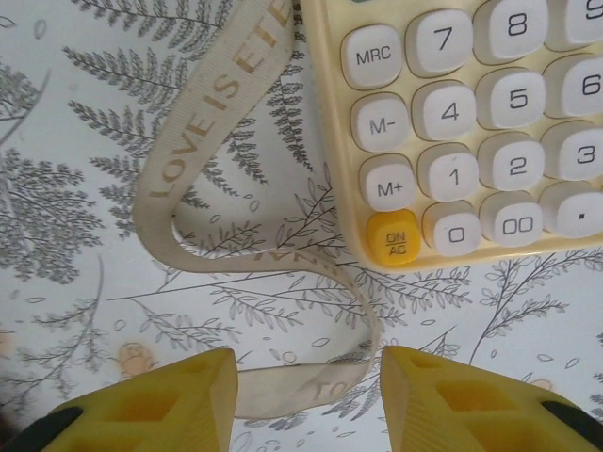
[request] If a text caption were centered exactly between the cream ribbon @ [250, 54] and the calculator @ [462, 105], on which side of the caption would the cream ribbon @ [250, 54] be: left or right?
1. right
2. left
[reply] 2
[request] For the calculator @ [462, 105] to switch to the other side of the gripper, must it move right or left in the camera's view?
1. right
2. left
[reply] 2
